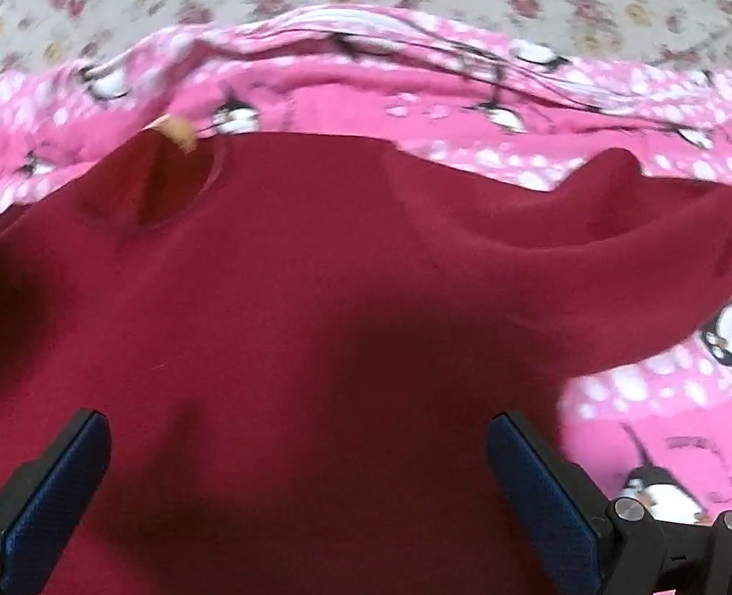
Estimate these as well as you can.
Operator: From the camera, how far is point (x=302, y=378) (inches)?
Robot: 6.0
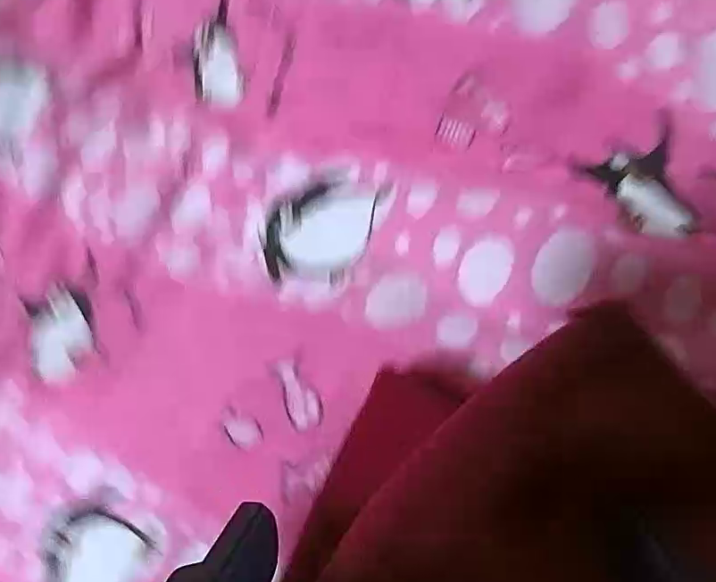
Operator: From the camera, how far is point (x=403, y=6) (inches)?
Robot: 6.9
